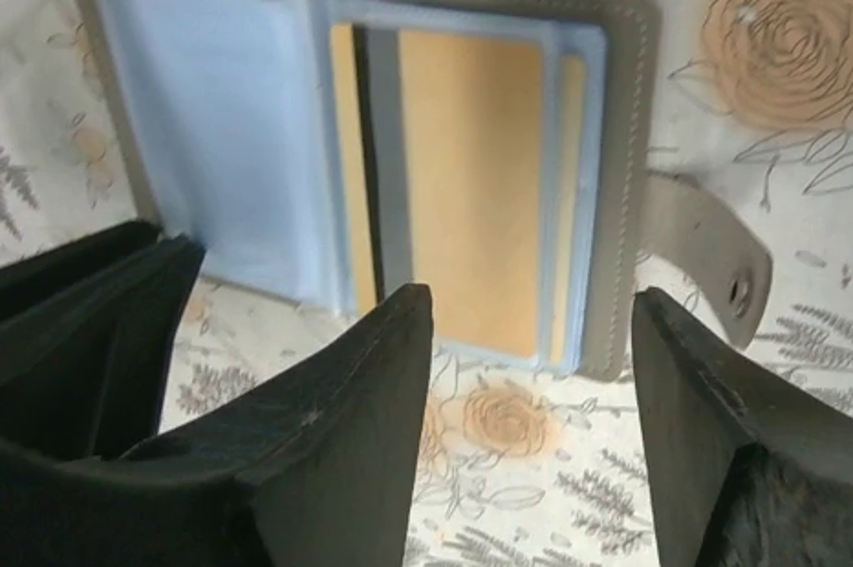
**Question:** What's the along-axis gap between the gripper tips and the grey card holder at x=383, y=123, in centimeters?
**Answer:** 7.0

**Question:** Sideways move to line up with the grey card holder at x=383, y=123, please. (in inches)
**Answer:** left 1.5

